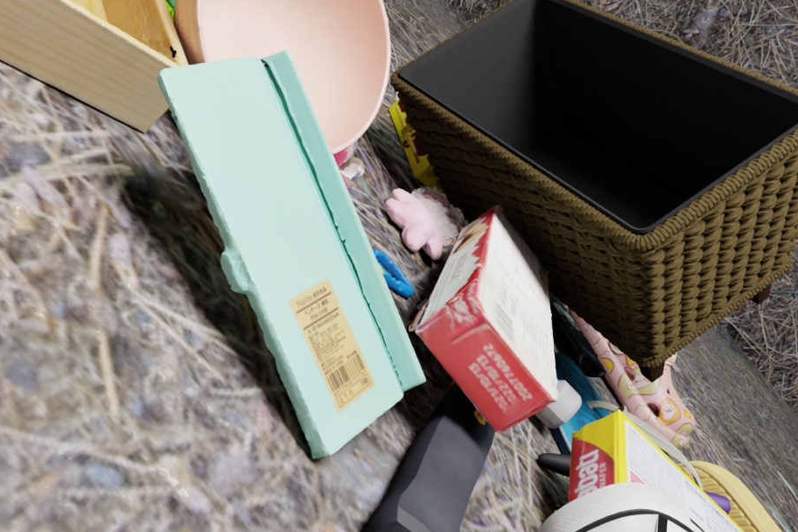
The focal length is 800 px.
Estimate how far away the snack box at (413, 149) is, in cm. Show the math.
Edges: (393, 102), (437, 189)
Actual span parallel to the image plane ≈ 10.7 cm
Span in pixels = sqrt((437 - 393)^2 + (189 - 102)^2) = 97 px
Depth = focal length * actual span / span in pixels = 800 * 10.7 / 97 = 88.2 cm
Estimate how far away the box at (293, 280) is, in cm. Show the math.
Edges: (205, 63), (362, 432)
Actual span parallel to the image plane ≈ 20.2 cm
Span in pixels = sqrt((362 - 205)^2 + (432 - 63)^2) = 401 px
Depth = focal length * actual span / span in pixels = 800 * 20.2 / 401 = 40.3 cm
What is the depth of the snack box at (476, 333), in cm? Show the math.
Edges: (447, 258), (557, 398)
Actual span parallel to the image plane ≈ 12.0 cm
Span in pixels = sqrt((557 - 447)^2 + (398 - 258)^2) = 178 px
Depth = focal length * actual span / span in pixels = 800 * 12.0 / 178 = 53.9 cm
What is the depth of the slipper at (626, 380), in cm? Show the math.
Edges: (572, 311), (684, 447)
Actual span parallel to the image plane ≈ 19.3 cm
Span in pixels = sqrt((684 - 572)^2 + (447 - 311)^2) = 176 px
Depth = focal length * actual span / span in pixels = 800 * 19.3 / 176 = 87.7 cm
